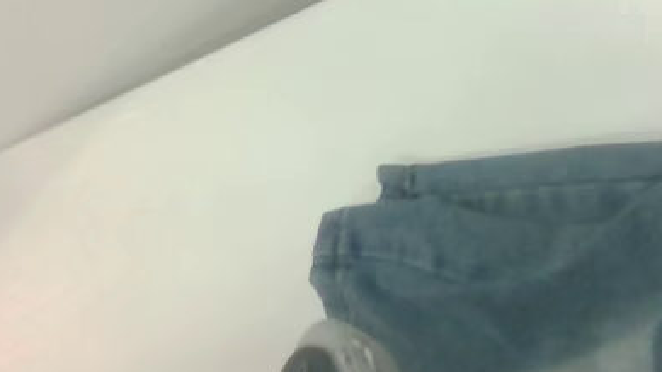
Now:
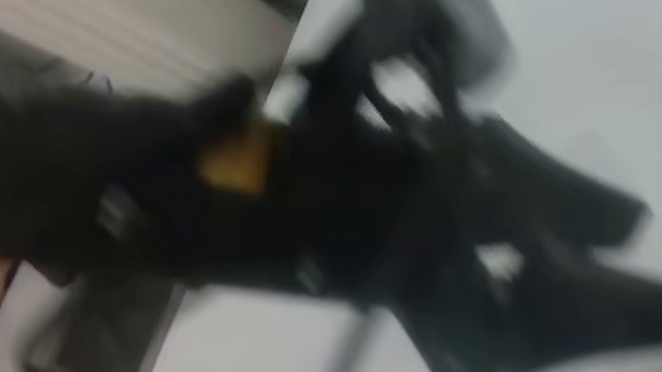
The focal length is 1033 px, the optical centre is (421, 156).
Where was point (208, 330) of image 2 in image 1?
out of view
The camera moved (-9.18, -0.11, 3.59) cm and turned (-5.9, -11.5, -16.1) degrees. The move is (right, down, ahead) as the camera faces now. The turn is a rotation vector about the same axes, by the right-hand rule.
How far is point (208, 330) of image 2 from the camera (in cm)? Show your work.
Same point in image 1: out of view, so can't triangulate
Depth by eye ≈ 92.0 cm
